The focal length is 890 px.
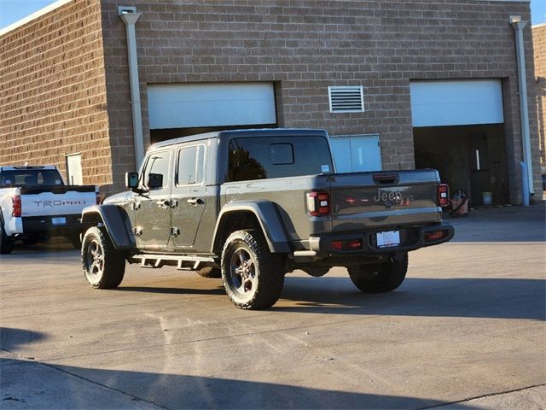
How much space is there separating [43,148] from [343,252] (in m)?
19.3

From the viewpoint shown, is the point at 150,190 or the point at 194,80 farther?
the point at 194,80

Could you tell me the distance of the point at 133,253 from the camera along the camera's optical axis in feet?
40.5

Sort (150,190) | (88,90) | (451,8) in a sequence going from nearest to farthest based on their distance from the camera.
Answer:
(150,190), (88,90), (451,8)

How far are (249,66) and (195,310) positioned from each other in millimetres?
15618

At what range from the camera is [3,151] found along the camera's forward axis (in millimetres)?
29797

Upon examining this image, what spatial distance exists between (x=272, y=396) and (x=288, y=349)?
1.48 metres

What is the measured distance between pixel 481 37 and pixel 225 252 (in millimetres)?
20825

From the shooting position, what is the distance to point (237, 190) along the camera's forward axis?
1019 cm

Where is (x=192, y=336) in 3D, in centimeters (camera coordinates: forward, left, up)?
(860, 77, -126)

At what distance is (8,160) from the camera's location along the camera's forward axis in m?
29.6

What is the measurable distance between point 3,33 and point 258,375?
24514 millimetres

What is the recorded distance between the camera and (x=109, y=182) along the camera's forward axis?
918 inches

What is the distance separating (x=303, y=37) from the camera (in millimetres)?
25781

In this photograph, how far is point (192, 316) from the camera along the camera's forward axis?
32.2 ft

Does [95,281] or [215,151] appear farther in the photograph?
[95,281]

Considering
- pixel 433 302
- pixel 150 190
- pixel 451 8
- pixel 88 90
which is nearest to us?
pixel 433 302

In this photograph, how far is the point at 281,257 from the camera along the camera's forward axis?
32.6 feet

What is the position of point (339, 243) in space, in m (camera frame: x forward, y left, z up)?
(9.34, -0.70, -0.40)

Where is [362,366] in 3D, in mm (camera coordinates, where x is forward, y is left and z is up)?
(7020, -699, -1268)

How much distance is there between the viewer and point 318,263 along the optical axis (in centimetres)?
984

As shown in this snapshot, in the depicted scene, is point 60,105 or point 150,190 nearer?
point 150,190

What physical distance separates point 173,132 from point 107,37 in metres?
5.51
